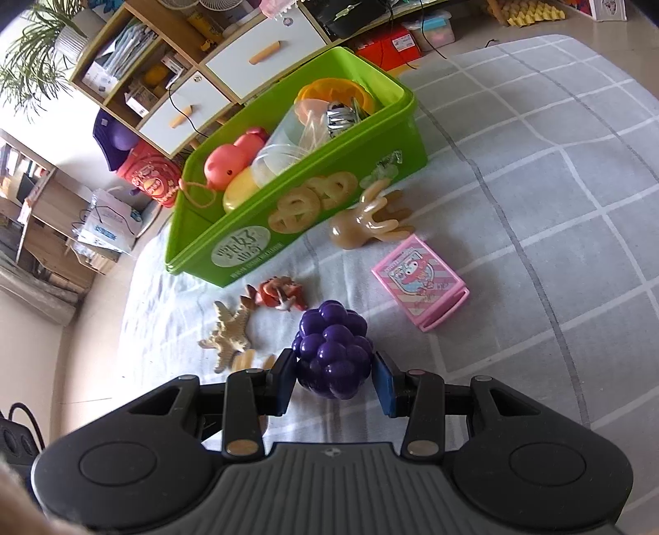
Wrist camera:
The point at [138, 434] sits 2 in from the camera.
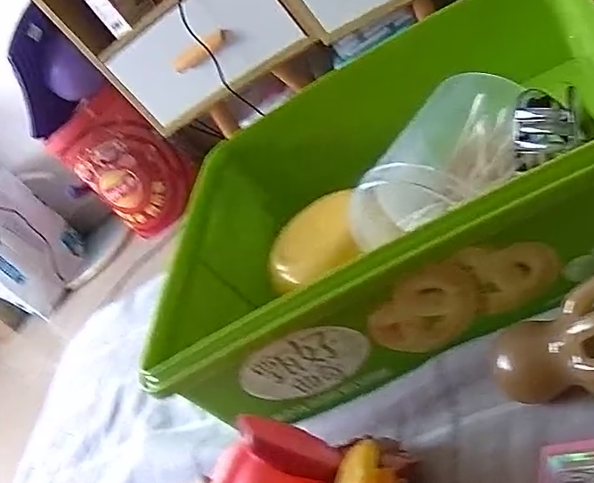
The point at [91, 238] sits 71 in from the camera.
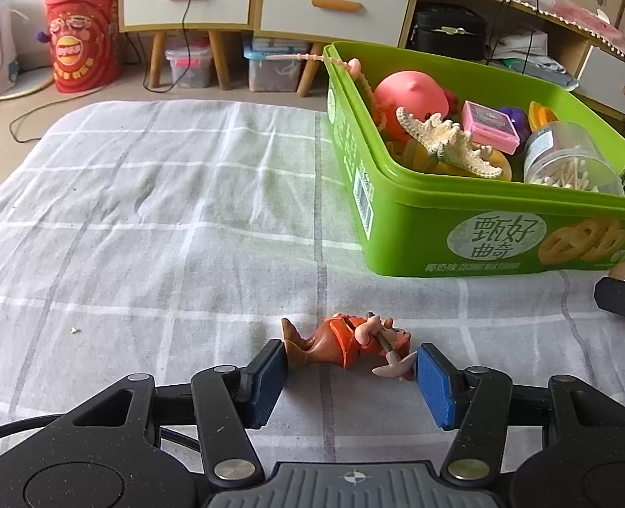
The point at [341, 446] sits 5 in from the camera.
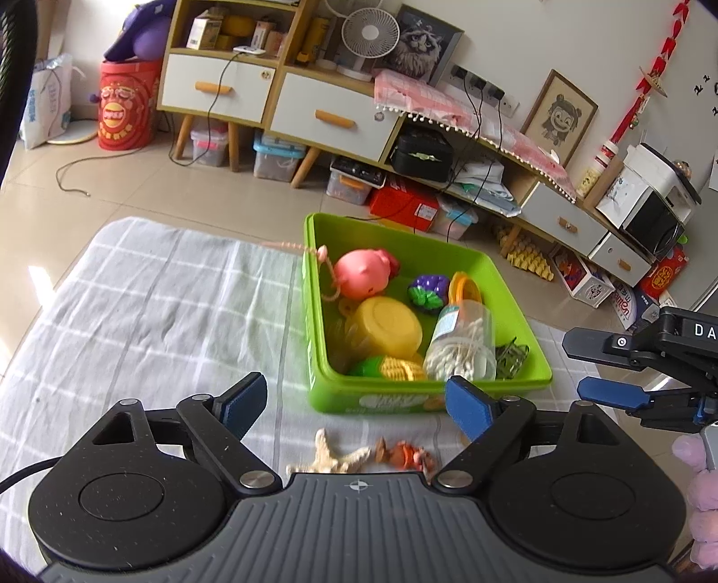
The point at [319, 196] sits 43 in from the camera.
